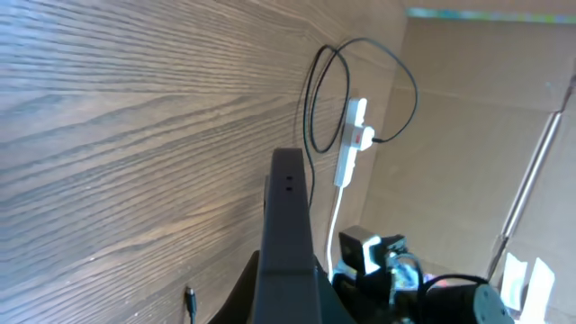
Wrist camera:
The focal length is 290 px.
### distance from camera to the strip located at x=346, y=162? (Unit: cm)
66.8 cm

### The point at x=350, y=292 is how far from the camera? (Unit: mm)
327 mm

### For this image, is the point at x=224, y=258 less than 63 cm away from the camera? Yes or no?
Yes

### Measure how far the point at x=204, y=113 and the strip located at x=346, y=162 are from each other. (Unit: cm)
44.3 cm

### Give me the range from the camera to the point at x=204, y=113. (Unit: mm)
283 mm

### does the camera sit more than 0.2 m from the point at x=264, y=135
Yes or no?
Yes

